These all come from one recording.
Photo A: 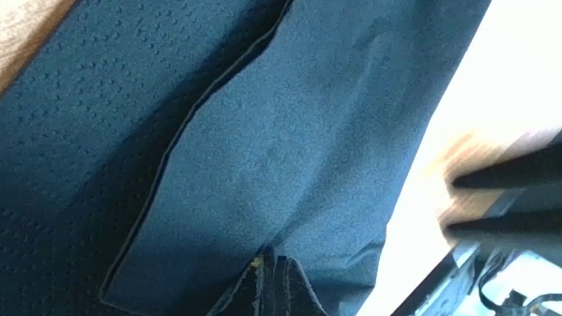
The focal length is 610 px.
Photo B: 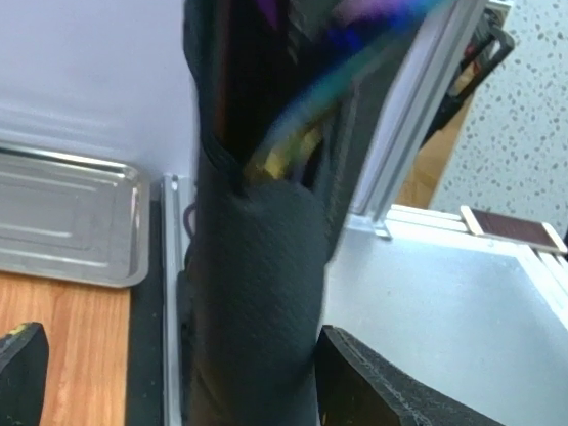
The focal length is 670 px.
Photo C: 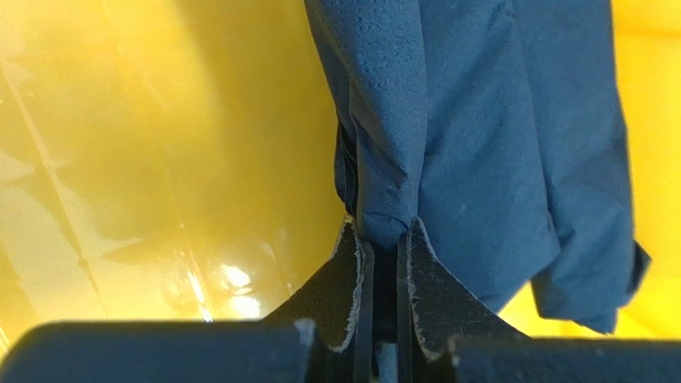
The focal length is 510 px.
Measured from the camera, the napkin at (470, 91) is 5.4 inches away.
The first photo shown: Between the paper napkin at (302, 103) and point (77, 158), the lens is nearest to point (77, 158).
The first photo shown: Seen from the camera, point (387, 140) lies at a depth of 6.2 inches.
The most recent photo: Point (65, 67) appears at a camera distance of 5.2 inches.
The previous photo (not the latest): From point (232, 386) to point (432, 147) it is 103.9 inches.
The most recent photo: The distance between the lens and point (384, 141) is 4.4 inches.
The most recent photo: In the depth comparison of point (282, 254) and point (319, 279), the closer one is point (319, 279).
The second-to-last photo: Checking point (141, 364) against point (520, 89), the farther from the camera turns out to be point (520, 89).
